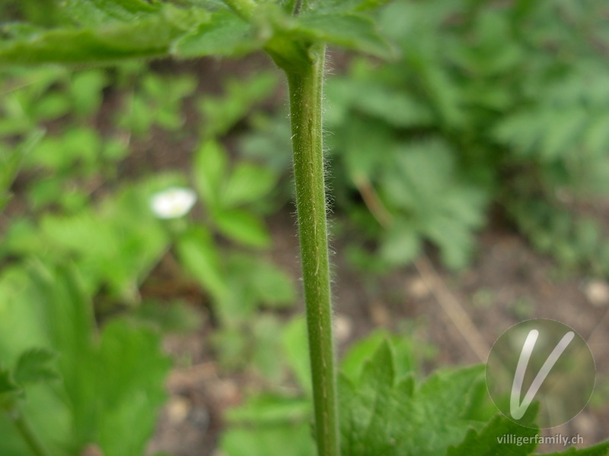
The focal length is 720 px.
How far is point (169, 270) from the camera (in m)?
0.239
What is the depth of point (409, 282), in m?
0.241
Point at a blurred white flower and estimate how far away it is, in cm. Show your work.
Pixel: (173, 202)
Edge pixels: (151, 207), (196, 197)
Apparent span = sqrt((196 - 151)**2 + (207 - 197)**2) = 46 px
Actual span ~ 1.5 cm
Distance from the camera = focal length * actual span / apparent span = 720 * 1.5 / 46 = 23.5 cm
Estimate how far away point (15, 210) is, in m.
0.281
